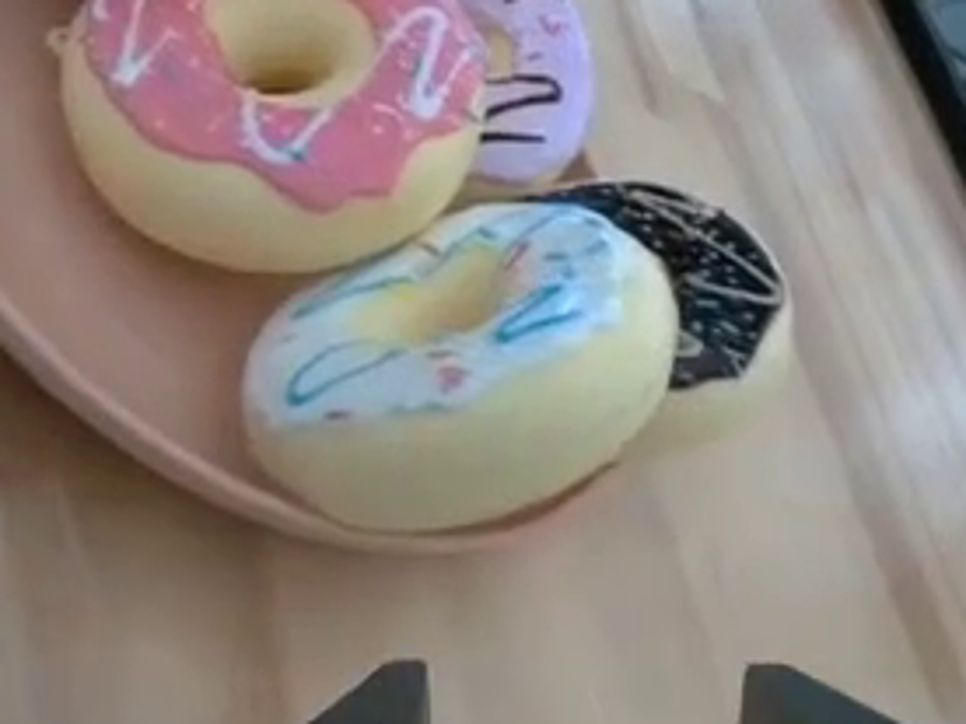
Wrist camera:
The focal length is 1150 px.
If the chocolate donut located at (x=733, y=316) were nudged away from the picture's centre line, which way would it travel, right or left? right
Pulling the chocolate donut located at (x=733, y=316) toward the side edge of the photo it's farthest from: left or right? left
